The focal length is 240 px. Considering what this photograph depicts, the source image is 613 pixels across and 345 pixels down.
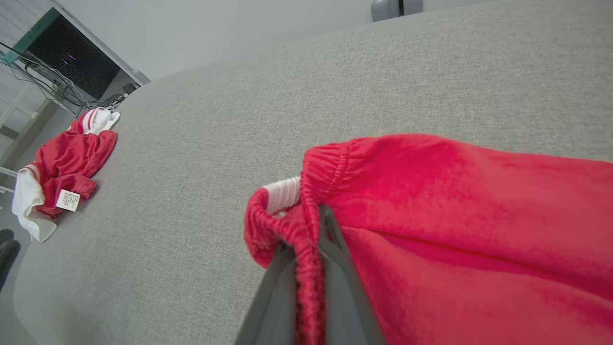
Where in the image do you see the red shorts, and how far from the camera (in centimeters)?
(431, 191), 13.6 centimeters

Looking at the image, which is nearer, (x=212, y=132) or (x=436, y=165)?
(x=436, y=165)

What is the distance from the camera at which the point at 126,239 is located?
24.4cm

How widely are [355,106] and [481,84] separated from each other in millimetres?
106

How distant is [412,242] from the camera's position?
0.445 ft

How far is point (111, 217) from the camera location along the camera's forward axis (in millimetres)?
274

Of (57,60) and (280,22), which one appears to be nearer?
(280,22)

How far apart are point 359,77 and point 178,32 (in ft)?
2.443

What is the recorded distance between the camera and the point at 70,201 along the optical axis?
30.9cm

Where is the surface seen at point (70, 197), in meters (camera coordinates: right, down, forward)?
(-0.319, 0.032, 0.310)

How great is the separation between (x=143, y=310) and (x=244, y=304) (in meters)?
0.102

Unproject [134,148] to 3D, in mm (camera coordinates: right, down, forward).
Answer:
(-249, -37, 342)

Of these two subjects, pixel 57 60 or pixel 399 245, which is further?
pixel 57 60

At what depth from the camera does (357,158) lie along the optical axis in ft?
0.463

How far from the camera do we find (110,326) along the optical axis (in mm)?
205

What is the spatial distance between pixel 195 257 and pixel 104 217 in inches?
6.71

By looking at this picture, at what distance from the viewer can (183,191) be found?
246mm

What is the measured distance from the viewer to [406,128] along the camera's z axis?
7.62 inches
